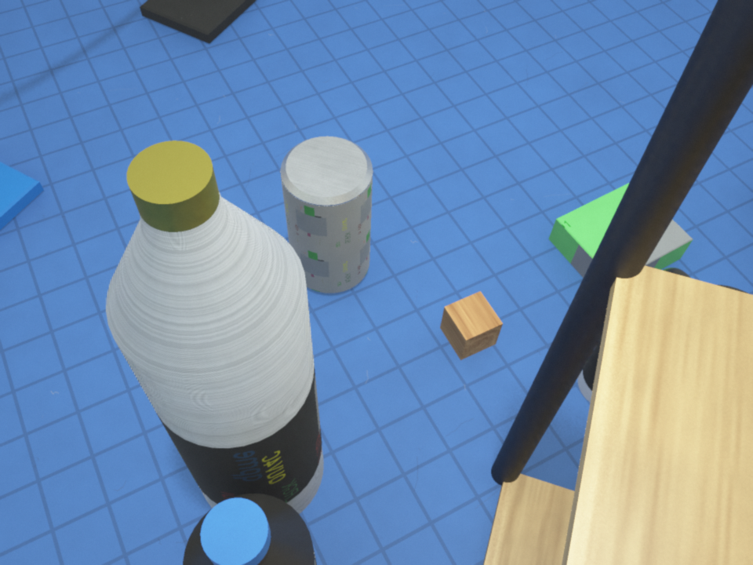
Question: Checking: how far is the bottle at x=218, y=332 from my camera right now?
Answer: 286 millimeters

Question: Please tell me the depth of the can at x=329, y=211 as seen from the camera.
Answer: 501 millimeters

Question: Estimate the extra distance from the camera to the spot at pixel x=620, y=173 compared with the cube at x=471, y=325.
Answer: 134 millimeters

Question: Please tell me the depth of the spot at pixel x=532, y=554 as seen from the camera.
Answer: 477 millimeters

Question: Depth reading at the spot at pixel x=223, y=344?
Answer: 289 millimeters

